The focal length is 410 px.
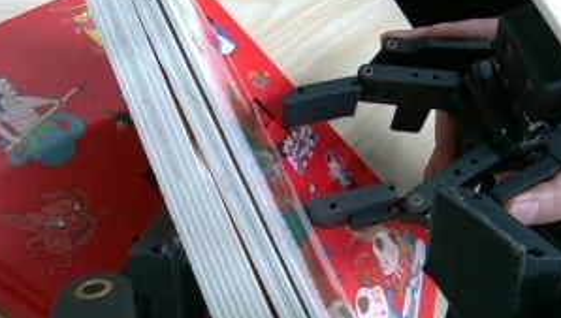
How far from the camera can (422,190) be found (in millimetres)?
173

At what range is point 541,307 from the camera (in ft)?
0.22

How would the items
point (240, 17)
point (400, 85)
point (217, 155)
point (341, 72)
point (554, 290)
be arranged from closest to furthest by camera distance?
1. point (554, 290)
2. point (217, 155)
3. point (400, 85)
4. point (240, 17)
5. point (341, 72)

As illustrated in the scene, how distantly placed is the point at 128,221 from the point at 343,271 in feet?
0.35

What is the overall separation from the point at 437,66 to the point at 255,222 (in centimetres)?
16.6

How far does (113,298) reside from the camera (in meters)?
0.06

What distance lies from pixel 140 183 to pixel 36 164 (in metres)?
0.03

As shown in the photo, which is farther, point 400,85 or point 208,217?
point 400,85

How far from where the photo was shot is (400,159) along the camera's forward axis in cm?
31.2

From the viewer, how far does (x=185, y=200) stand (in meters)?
0.08

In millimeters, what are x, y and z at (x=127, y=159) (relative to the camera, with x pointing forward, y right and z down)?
(150, -56, 0)

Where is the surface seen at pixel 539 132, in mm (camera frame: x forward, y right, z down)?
(179, 115, -12)

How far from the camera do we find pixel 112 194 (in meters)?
0.14

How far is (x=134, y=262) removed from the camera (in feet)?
0.23

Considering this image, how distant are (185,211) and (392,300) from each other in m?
0.17

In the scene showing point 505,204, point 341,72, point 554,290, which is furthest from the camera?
point 341,72

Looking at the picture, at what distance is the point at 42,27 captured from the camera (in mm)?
153

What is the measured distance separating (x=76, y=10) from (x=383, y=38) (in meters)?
0.14

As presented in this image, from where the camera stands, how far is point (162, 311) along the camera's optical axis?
0.228 ft

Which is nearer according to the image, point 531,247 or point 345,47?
point 531,247

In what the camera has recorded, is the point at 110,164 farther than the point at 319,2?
No

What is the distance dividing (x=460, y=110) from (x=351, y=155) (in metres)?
0.07

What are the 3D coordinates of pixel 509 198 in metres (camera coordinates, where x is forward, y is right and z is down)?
(0.172, 0.098, 0.017)
